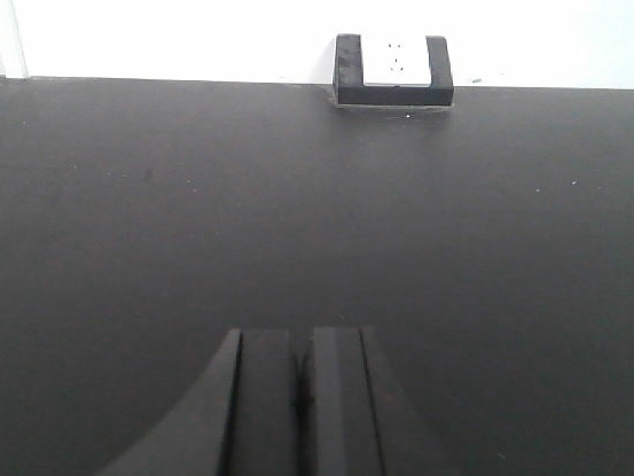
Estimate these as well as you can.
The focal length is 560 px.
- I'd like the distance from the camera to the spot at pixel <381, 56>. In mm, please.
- 731 mm
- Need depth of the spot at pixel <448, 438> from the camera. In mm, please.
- 288 mm
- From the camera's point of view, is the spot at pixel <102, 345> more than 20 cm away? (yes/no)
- yes
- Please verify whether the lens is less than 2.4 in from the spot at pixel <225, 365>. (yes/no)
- no
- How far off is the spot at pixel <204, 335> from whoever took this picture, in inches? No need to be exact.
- 14 in
